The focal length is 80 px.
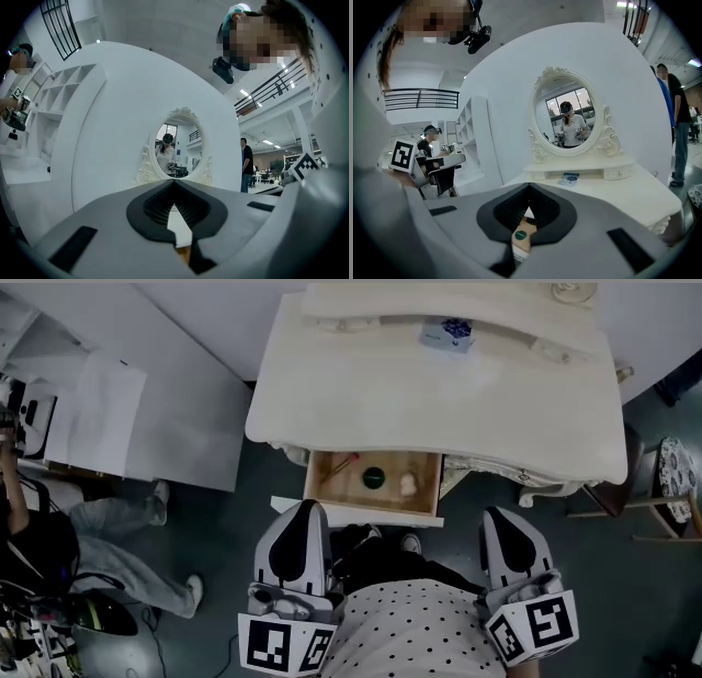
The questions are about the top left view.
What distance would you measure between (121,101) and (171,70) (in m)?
0.793

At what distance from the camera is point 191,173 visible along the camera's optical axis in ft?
2.266

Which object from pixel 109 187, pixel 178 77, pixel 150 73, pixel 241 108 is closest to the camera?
pixel 109 187

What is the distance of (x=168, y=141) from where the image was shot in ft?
2.324

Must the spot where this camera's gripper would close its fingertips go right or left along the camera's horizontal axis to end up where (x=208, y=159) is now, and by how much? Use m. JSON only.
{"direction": "right", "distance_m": 0.314}

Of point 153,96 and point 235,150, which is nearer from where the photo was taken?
point 153,96

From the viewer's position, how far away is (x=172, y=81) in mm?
886

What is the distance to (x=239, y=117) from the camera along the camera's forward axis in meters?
2.933

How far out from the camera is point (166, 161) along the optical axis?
0.664 meters

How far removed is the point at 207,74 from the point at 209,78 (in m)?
0.286

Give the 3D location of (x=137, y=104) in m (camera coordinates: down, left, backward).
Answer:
(-0.342, 0.352, -0.718)

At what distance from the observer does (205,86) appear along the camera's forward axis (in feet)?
3.370

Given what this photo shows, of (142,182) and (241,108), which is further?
(241,108)

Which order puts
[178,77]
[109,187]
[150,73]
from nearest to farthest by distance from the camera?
[109,187] < [150,73] < [178,77]

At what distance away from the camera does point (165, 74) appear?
2.927 ft

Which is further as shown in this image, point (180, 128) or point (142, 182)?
point (180, 128)

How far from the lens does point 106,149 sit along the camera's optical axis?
1.882 feet

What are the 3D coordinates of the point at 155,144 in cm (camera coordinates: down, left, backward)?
(3.8, 14.9, -64.4)

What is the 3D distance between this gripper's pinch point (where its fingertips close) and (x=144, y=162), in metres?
0.545

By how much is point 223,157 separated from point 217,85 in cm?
510.3

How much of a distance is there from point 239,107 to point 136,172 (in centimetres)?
423.8

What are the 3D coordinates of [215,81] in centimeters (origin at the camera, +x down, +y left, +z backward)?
(-347.7, -244.4, -399.0)

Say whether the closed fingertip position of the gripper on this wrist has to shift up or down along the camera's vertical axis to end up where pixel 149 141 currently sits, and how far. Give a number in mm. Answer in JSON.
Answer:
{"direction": "up", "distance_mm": 41}

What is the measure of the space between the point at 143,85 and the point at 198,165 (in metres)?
1.014

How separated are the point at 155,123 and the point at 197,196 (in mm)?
710

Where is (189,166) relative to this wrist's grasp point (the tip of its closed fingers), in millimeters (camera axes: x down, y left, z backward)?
(189, -126, -599)

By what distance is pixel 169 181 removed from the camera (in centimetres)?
10.1
